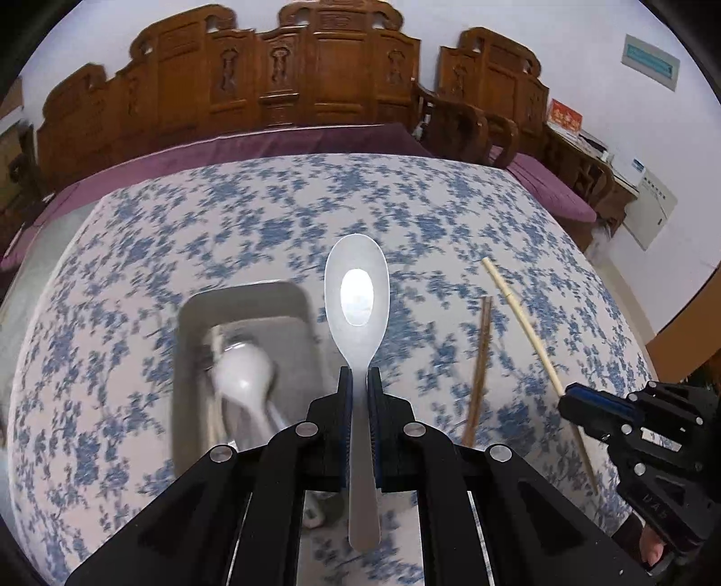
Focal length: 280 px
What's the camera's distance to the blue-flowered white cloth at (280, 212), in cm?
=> 39.0
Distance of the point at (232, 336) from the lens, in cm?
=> 25.9
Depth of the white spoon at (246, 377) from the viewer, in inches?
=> 8.2
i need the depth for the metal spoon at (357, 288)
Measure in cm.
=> 13.2
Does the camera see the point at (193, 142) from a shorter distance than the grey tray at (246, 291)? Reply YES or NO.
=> NO.
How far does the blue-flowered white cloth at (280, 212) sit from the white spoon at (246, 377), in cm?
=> 27.2
